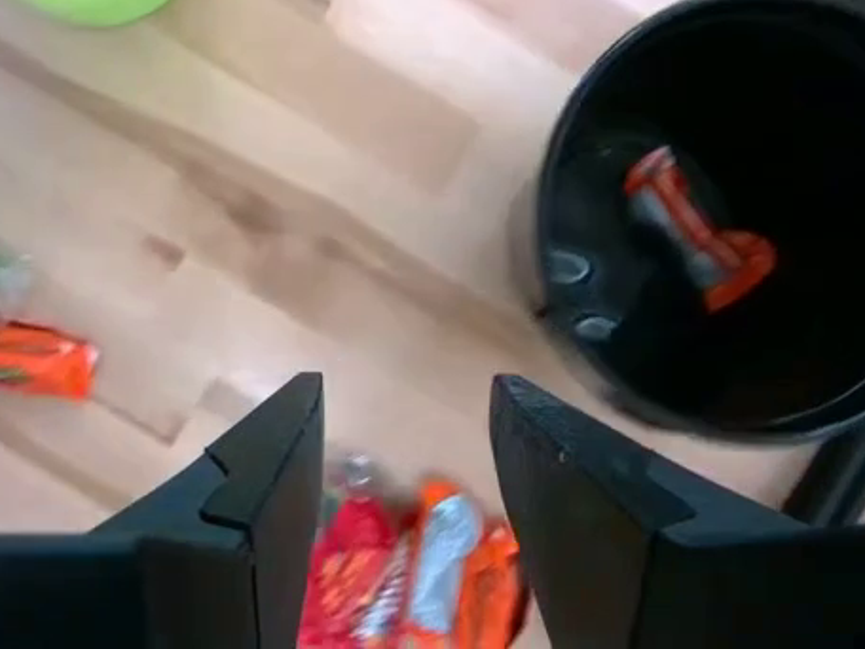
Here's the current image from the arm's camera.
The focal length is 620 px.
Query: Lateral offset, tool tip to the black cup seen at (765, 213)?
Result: Right 6.9 inches.
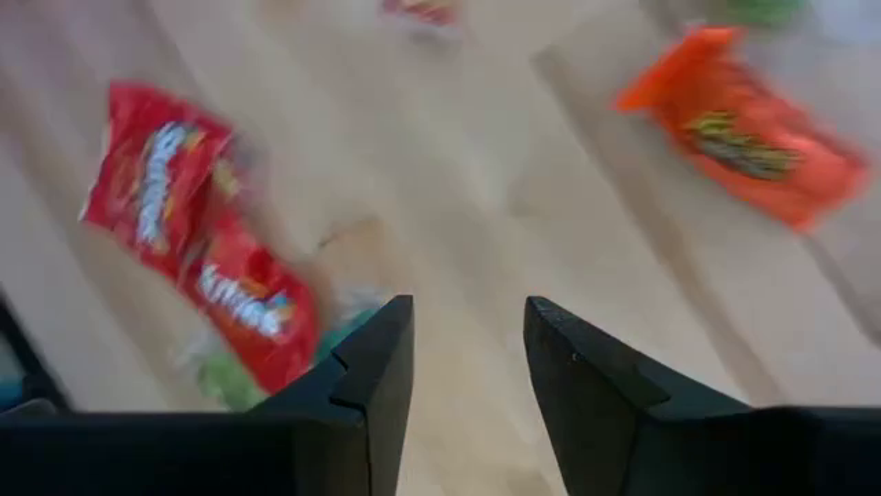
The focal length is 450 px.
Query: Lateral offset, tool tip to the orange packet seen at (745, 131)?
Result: Right 3.5 inches.
